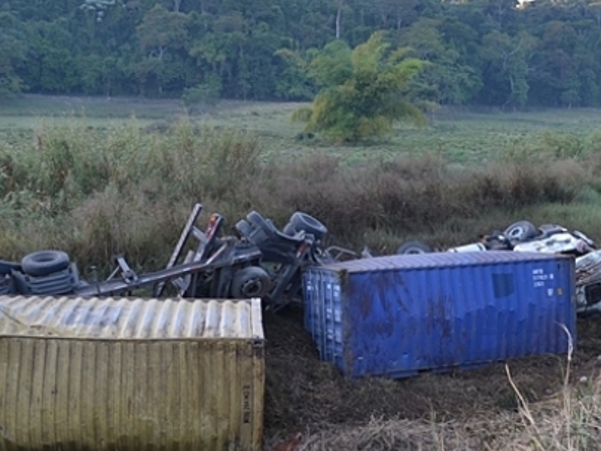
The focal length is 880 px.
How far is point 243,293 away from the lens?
11.8m

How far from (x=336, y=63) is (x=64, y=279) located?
89.1 feet

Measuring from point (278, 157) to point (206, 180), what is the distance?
218 inches

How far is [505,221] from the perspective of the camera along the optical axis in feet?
61.3

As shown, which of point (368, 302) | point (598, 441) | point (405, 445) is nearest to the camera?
point (598, 441)

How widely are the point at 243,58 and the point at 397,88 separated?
20852 millimetres

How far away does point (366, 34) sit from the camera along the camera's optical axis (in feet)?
199

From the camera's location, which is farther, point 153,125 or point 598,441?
point 153,125

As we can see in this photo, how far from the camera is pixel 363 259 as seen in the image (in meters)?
12.4

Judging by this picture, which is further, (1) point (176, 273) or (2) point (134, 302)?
(1) point (176, 273)

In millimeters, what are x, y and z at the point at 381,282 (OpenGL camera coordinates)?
(1051, -733, -11420)

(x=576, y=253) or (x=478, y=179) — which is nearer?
(x=576, y=253)

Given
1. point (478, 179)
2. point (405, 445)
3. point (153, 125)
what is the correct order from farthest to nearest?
point (153, 125), point (478, 179), point (405, 445)

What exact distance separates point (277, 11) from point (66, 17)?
46.1 ft

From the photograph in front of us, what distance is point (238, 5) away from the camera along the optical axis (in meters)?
61.1

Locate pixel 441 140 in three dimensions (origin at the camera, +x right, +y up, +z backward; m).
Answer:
(6.22, 3.75, -39.16)

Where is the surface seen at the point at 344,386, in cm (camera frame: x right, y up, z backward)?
(54, -197, -1075)

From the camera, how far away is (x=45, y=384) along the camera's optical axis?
8318mm

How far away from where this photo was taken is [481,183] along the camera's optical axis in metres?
19.8

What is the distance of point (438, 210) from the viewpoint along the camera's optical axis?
18.5 metres

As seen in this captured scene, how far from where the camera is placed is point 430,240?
17.3 metres

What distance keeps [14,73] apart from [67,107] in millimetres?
4378

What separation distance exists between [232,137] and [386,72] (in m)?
18.6
